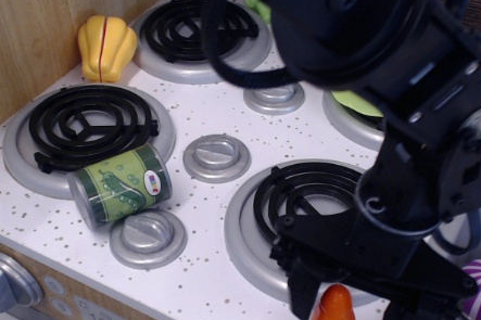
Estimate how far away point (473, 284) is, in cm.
31.7
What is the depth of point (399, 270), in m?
0.31
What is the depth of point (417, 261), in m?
0.32
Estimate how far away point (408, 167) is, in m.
0.26
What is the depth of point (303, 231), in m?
0.33
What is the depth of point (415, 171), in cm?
25.3
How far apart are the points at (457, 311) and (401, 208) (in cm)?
8.9
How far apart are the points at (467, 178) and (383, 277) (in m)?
0.08
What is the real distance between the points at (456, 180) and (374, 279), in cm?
8.5
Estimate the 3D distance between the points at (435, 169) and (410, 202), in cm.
1.8
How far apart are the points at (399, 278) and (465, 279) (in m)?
0.03
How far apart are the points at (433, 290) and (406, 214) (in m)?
0.06
